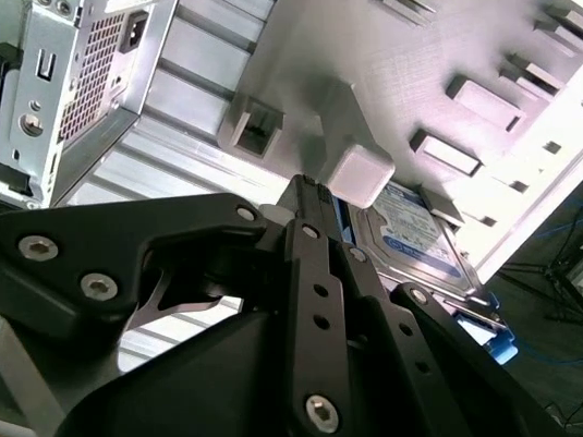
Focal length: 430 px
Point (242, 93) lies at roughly 0.331 m from the camera.
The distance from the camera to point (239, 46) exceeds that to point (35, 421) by 0.251 m.
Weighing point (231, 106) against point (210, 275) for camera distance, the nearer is point (210, 275).
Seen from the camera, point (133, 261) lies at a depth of 0.081 m.
